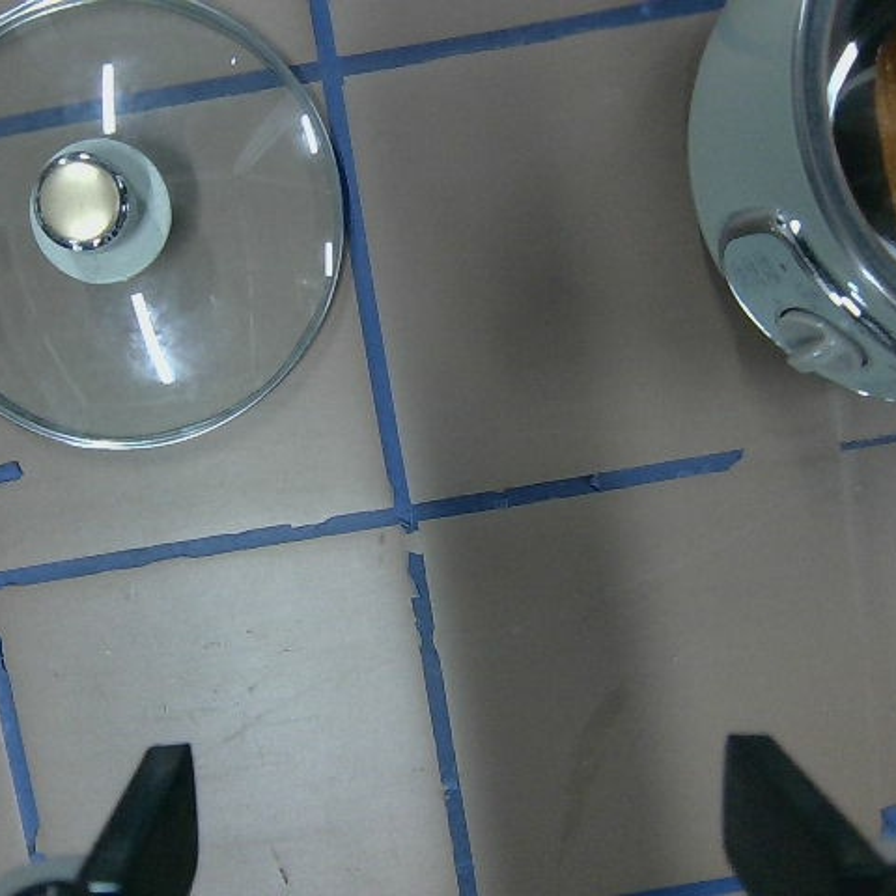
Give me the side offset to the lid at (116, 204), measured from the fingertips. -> 5.5 inches left
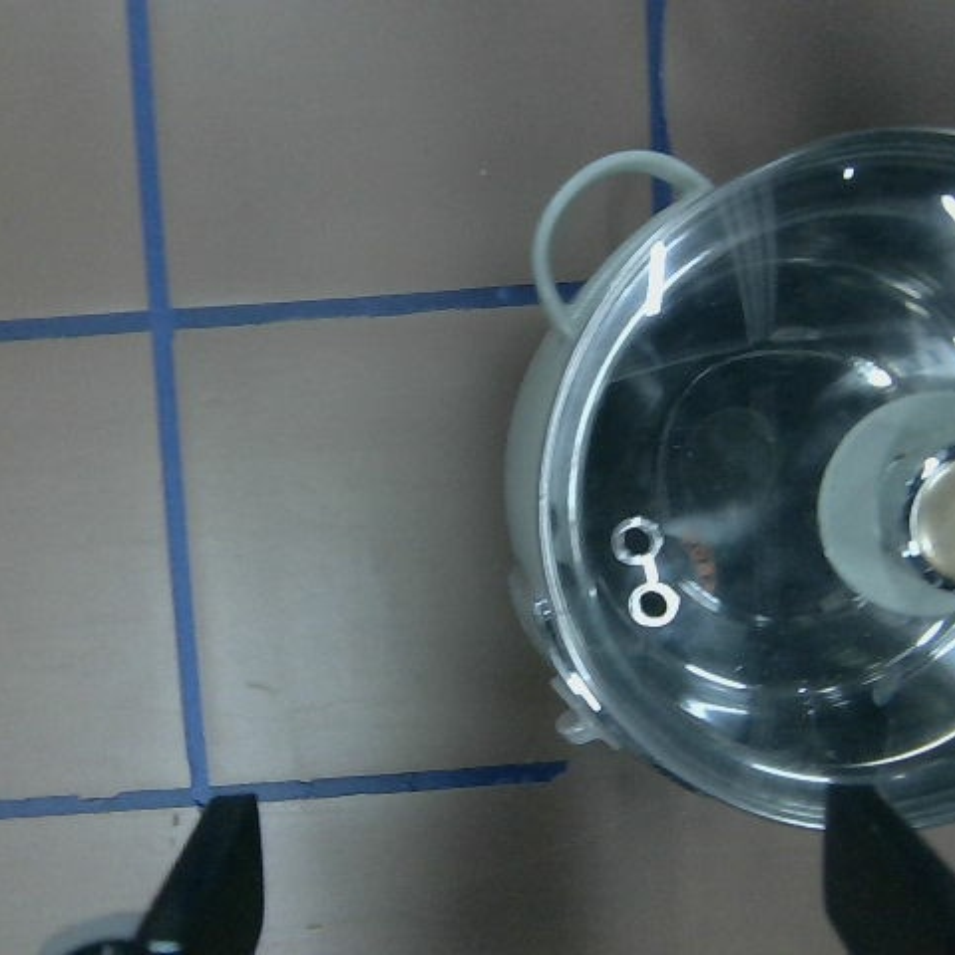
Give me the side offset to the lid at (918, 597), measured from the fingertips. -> 5.0 inches right
